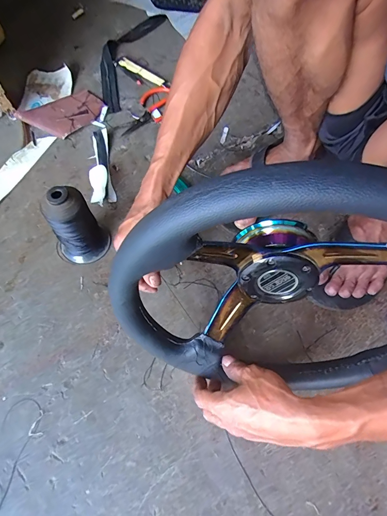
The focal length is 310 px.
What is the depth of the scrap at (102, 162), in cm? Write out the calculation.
Edges: (94, 131), (103, 204)
Physical size ≈ 14.0 cm
Size in pixels = √((103 - 94)² + (204 - 131)²) = 74 px
Distance from the camera = focal length · physical size / size in pixels = 310 · 14.0 / 74 = 58.6 cm
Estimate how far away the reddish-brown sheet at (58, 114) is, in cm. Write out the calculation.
Edges: (22, 122), (100, 98)
Physical size ≈ 16.7 cm
Size in pixels = √((100 - 22)² + (122 - 98)²) = 82 px
Distance from the camera = focal length · physical size / size in pixels = 310 · 16.7 / 82 = 63.1 cm
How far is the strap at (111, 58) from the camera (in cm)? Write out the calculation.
Edges: (160, 14), (110, 113)
Physical size ≈ 26.1 cm
Size in pixels = √((160 - 110)² + (113 - 14)²) = 111 px
Distance from the camera = focal length · physical size / size in pixels = 310 · 26.1 / 111 = 72.9 cm
